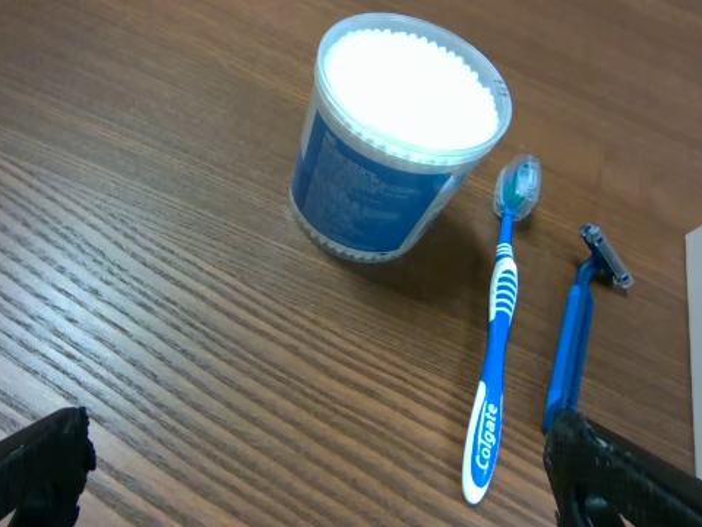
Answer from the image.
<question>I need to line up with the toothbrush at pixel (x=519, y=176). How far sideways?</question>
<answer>Right 11.1 cm</answer>
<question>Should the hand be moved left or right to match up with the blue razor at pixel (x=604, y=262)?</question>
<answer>Right</answer>
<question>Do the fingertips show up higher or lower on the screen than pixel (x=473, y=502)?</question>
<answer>Higher</answer>
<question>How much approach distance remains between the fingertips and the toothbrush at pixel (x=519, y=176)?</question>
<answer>Approx. 18.9 cm</answer>
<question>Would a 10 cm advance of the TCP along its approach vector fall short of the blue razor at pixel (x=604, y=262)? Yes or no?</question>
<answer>Yes</answer>
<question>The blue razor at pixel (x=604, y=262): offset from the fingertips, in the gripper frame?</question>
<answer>Right 15.4 cm / down 4.0 cm / forward 16.0 cm</answer>
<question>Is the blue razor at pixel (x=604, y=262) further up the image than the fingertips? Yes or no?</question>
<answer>Yes</answer>
